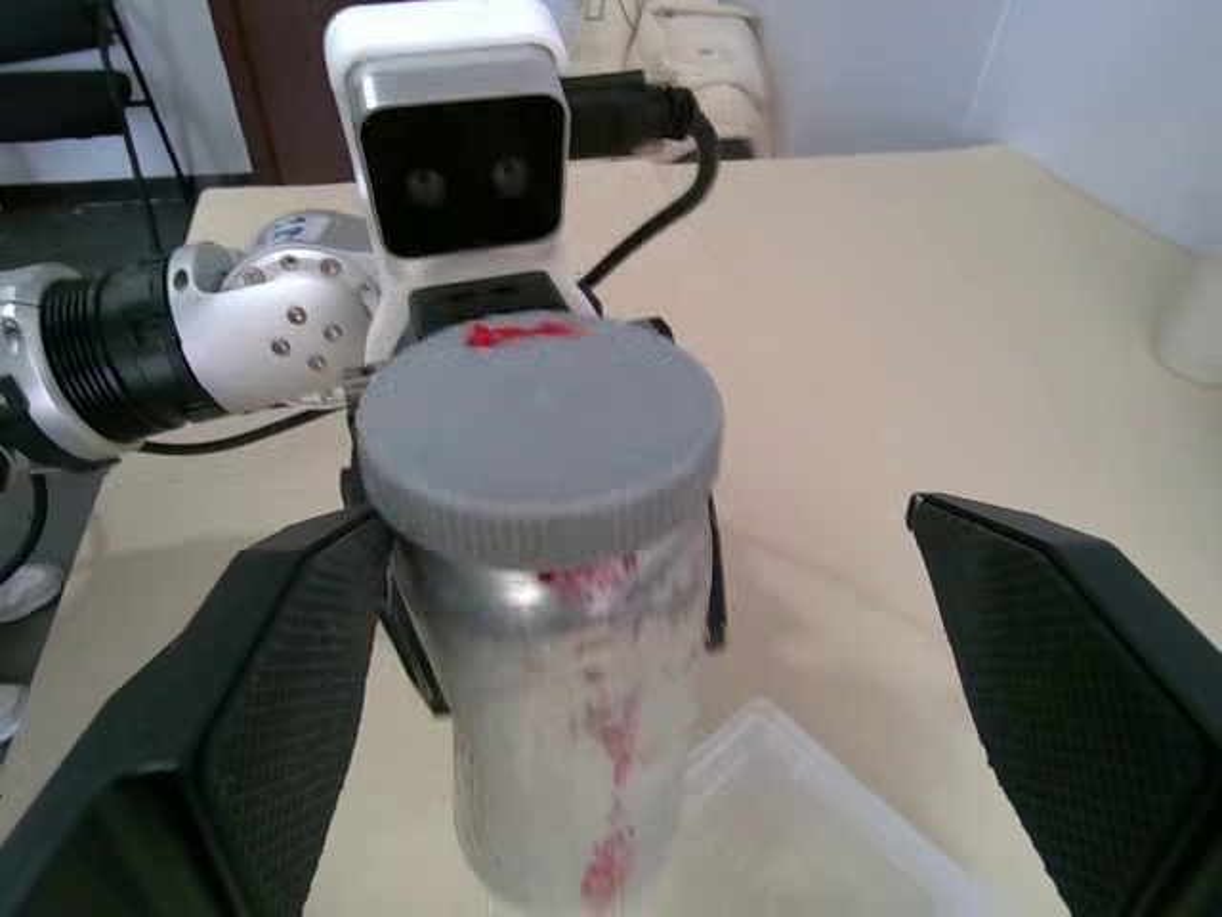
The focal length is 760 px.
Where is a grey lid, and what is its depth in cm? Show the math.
Pixel: (531, 440)
Opposite edges: (358, 440), (720, 440)
Size in the image = 720 - 358 = 362 px
True size ≈ 4.4 cm
Distance from the camera = focal length · true size / size in the image = 760 · 4.4 / 362 = 9.2 cm
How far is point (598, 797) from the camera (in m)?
0.112
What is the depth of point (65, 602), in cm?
32.3
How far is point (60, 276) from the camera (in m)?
0.243
